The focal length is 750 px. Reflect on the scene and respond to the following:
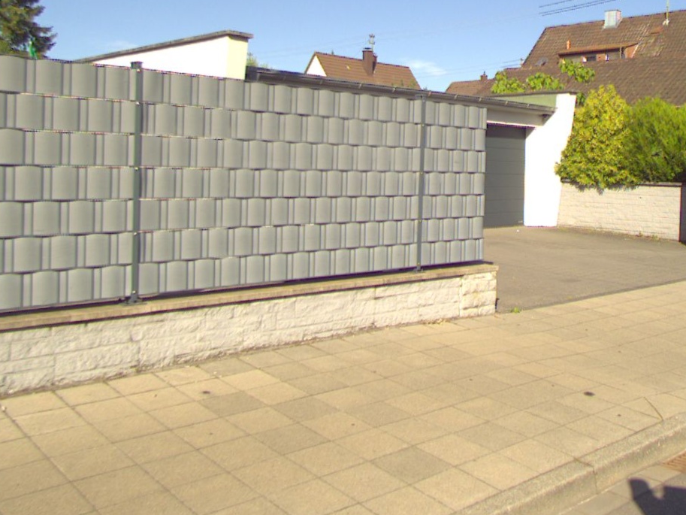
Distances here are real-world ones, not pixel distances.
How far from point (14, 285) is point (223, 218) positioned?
4.48ft

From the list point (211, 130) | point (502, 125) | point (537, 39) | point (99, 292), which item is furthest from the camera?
point (537, 39)

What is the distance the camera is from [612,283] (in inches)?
341

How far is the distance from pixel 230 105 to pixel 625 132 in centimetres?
1155

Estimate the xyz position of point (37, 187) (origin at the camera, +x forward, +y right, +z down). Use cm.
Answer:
(453, -177, -40)

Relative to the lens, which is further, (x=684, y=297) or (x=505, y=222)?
(x=505, y=222)

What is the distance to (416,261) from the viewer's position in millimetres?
6435

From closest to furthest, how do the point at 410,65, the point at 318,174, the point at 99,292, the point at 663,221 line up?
the point at 99,292, the point at 318,174, the point at 663,221, the point at 410,65

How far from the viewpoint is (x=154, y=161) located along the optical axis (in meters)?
4.91

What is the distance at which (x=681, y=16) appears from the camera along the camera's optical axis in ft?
134

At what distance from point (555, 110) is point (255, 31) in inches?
322

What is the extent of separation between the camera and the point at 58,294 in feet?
15.3

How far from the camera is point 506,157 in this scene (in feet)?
50.6

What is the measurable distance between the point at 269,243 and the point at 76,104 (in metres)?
1.62

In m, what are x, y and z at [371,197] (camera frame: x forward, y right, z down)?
(6.08, 0.24, -0.48)

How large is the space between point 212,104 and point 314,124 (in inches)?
33.5

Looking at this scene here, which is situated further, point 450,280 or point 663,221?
point 663,221

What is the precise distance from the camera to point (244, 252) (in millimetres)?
5381

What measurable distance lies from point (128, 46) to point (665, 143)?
9.94 metres

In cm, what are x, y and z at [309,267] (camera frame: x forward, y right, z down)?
(574, -24, 6)

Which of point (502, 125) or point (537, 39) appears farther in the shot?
point (537, 39)

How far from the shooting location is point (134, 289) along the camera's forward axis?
4.93 meters

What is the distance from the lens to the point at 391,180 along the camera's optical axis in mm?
6168
